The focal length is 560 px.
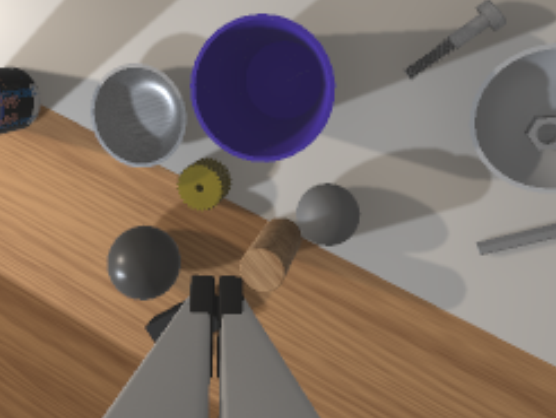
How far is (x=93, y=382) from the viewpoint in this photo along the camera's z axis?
0.508 meters

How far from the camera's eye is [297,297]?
0.441 m

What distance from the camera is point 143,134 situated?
0.423m

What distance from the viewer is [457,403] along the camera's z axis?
440 millimetres

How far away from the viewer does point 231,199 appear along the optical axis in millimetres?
428
